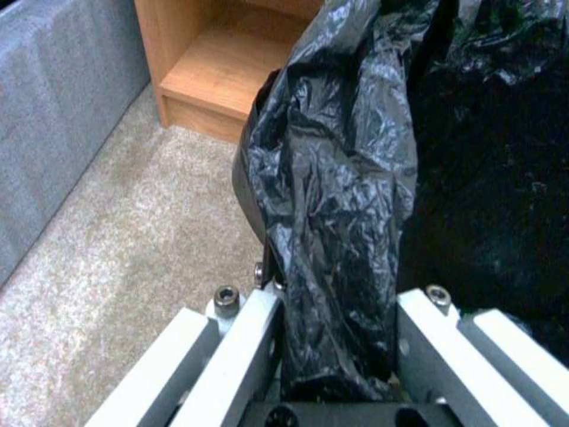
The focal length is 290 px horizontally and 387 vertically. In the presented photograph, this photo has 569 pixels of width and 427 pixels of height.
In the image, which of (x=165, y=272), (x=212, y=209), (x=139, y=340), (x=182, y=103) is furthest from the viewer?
(x=182, y=103)

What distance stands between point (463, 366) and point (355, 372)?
0.029m

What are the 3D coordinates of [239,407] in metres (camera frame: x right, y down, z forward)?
(-0.011, 0.037, 0.072)

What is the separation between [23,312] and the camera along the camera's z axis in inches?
14.23

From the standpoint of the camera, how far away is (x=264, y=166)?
10.8 cm

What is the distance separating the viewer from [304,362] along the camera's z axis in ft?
0.285

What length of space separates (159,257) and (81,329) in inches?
4.42

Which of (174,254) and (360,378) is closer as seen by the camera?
(360,378)

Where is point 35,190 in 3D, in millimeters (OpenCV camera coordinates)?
(-336, -21, 388)

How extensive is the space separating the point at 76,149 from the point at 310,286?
0.496 metres

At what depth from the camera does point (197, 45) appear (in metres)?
0.570

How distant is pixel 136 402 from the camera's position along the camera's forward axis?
67 mm

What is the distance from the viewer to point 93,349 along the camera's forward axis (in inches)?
13.75

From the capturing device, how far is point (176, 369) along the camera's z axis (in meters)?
0.076

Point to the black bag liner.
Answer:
[332, 196]

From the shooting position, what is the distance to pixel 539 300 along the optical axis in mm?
202

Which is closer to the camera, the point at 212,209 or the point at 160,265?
the point at 160,265

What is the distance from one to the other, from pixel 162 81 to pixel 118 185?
15.4 centimetres
